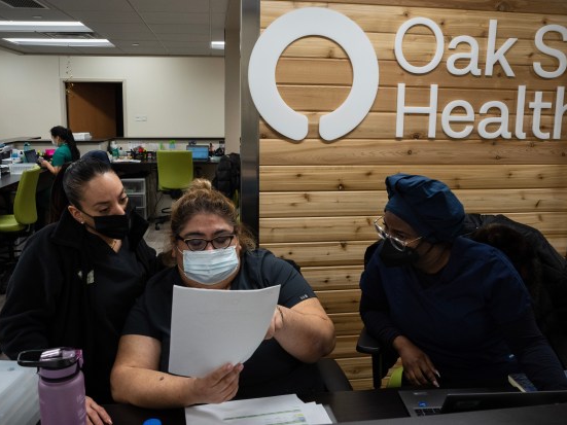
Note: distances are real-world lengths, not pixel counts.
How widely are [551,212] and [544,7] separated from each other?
102cm

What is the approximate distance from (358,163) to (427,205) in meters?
0.79

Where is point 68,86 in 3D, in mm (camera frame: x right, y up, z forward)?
(-4125, 2407, 9429)

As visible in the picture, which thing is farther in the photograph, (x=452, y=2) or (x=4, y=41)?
(x=4, y=41)

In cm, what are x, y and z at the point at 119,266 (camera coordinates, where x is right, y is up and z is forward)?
(-57, -19, 171)

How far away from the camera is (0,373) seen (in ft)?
3.90

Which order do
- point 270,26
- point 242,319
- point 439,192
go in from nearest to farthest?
point 242,319, point 439,192, point 270,26

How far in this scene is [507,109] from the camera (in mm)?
2473

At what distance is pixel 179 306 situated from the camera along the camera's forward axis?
1.13 meters

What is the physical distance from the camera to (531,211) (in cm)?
261

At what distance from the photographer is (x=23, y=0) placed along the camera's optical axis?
4.95m

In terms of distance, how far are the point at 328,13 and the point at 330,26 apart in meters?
0.05

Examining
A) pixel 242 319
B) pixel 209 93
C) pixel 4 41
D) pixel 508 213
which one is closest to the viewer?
pixel 242 319

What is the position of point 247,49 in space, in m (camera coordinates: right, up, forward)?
(-0.16, 0.73, 2.21)

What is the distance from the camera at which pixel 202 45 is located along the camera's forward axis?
7.84 m

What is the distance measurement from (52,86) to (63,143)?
377cm

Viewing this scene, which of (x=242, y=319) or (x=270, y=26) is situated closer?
(x=242, y=319)

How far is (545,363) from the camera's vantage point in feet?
4.94

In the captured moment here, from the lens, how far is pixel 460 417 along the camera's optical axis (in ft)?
2.29

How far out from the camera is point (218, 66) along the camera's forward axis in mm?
9297

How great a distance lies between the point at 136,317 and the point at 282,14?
1441 millimetres

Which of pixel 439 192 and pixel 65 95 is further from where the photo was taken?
pixel 65 95

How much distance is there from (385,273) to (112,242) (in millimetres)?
1013
